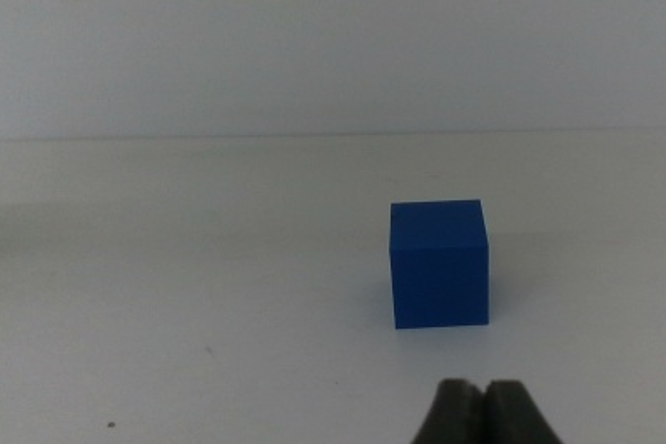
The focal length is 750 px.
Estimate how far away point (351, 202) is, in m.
0.541
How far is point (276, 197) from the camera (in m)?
0.549
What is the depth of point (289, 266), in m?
0.465
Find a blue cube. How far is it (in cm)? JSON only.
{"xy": [439, 266], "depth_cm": 38.4}
